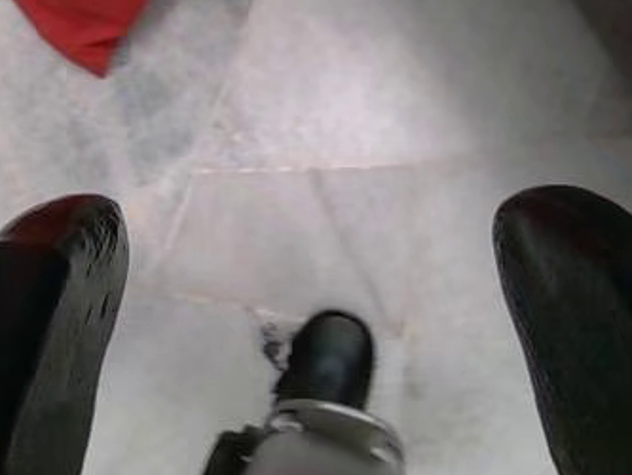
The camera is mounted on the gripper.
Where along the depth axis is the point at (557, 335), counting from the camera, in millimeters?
91 mm
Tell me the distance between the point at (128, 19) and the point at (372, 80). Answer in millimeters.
206 mm
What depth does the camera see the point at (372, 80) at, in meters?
0.624 m
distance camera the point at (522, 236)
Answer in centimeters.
9.9 cm
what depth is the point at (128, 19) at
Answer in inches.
23.6 in
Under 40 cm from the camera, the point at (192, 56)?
Nope
